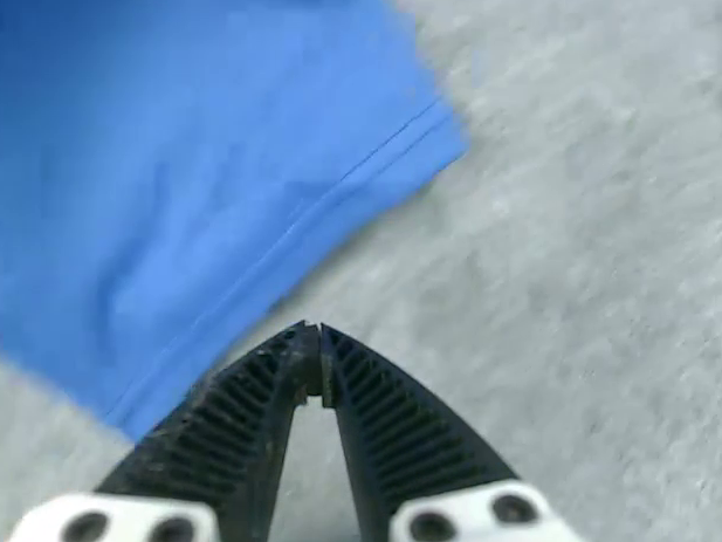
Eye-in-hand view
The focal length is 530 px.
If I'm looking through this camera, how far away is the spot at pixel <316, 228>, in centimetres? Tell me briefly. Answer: The z-distance from the camera to the spot at pixel <316, 228> is 19.7 cm.
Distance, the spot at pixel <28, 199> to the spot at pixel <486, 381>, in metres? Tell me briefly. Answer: Straight-line distance, the spot at pixel <28, 199> to the spot at pixel <486, 381>: 0.187 m.
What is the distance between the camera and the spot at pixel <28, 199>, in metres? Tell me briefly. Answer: The spot at pixel <28, 199> lies at roughly 0.173 m from the camera.
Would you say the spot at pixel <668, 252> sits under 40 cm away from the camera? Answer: Yes
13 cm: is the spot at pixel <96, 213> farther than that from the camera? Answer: Yes
